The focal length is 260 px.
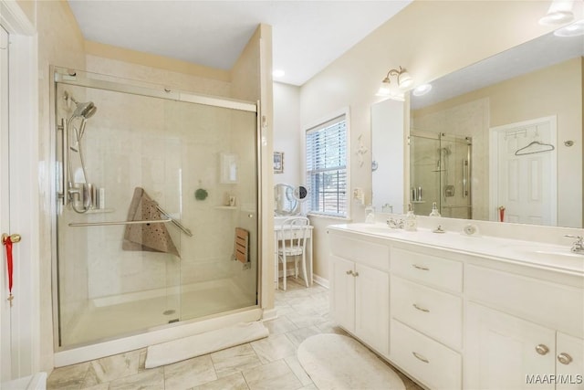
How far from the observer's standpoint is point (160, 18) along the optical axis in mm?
2322

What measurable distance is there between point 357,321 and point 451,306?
0.80 metres

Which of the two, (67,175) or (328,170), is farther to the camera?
(328,170)

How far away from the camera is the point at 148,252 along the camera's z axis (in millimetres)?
2539

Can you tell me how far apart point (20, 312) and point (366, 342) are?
2.15 metres

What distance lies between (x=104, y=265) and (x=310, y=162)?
8.70 feet

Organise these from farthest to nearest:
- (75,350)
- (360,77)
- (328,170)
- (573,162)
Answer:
(328,170) > (360,77) > (75,350) > (573,162)

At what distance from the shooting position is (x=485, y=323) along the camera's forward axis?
46.5 inches

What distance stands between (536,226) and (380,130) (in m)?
1.41

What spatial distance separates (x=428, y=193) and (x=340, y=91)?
1.61 meters

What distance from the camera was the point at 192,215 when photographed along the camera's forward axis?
98.3 inches

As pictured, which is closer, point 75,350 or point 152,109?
point 75,350

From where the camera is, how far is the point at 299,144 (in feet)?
12.5

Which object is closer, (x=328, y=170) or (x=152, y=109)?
(x=152, y=109)

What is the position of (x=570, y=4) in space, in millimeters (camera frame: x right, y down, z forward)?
(1404, -960, 1288)

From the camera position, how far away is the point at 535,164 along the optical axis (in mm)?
1445

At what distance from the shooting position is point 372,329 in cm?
180

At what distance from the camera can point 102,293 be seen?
7.82 ft

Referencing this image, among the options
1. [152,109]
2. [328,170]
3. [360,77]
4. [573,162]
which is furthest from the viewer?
[328,170]

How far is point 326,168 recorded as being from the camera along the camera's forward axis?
339 centimetres

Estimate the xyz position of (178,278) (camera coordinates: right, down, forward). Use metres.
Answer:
(-1.11, 0.81, 2.50)

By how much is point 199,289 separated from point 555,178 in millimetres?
2762

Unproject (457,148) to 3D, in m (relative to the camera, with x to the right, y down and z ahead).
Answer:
(1.20, -0.34, 1.85)
